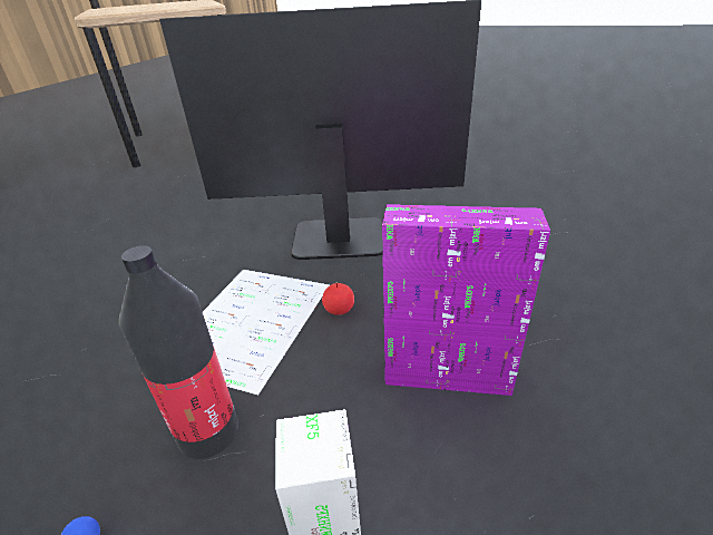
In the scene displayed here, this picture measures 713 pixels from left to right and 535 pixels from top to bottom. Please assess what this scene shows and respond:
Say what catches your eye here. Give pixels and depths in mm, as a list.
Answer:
- monitor (329, 106): 885 mm
- box (316, 475): 378 mm
- bottle (176, 357): 500 mm

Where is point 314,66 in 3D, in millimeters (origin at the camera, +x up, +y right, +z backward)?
(386, -80, -842)

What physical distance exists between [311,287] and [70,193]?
968mm

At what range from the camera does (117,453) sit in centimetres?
62.0

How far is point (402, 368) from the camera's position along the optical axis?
0.668 metres

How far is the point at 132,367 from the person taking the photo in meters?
0.754

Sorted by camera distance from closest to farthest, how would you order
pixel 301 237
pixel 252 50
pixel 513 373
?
pixel 513 373
pixel 252 50
pixel 301 237

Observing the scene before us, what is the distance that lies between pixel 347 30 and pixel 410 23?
11.7cm

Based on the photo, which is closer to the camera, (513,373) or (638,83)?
(513,373)

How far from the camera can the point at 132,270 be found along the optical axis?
1.506 ft

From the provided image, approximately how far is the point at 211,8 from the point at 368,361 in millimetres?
1247

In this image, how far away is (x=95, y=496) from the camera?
57.0 centimetres

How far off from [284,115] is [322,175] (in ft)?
0.468

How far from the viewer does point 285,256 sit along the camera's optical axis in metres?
1.016

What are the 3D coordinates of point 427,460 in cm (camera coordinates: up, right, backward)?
(-25.9, 9.5, -58.7)

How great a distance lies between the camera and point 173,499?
56.1 cm

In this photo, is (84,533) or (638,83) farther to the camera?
(638,83)

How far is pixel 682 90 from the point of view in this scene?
6.479ft
